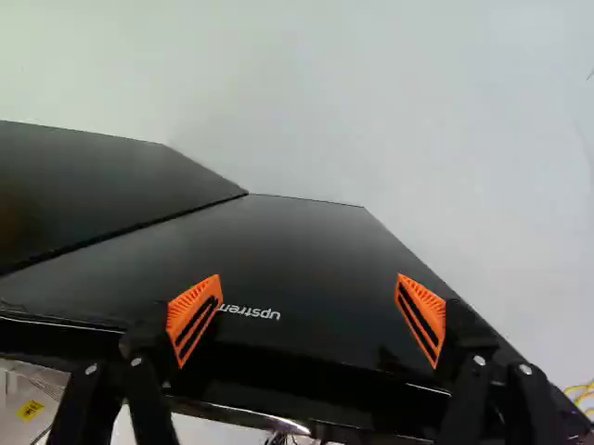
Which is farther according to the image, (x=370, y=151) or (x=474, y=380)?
(x=370, y=151)

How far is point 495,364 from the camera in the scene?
105 millimetres

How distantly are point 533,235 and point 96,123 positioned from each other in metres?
1.844

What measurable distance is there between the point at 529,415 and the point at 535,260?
1.182m

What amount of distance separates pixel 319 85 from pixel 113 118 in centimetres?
84.5

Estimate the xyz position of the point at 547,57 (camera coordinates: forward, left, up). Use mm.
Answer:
(716, -825, 604)

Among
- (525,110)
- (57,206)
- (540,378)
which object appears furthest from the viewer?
(525,110)

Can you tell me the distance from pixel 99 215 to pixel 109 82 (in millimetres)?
911

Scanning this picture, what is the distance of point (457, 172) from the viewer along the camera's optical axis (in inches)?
33.04

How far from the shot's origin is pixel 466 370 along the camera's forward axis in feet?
0.326

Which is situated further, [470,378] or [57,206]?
[57,206]

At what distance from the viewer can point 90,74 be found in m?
0.849

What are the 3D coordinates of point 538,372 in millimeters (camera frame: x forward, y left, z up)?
(95, -103, -62)

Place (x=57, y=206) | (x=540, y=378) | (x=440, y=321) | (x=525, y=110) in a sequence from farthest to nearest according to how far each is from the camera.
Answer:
(x=525, y=110) → (x=57, y=206) → (x=440, y=321) → (x=540, y=378)

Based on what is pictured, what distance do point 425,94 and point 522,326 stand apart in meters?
1.079

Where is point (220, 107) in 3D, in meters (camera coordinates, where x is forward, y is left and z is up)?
(0.844, 0.331, 0.481)

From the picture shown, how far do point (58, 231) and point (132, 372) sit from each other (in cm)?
28.7

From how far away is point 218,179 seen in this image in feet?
2.772

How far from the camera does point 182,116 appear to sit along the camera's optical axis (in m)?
0.864

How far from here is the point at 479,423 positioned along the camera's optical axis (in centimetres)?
8.0

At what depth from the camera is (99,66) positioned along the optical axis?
2.750 ft

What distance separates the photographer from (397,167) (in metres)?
0.851

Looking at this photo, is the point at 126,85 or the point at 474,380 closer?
the point at 474,380
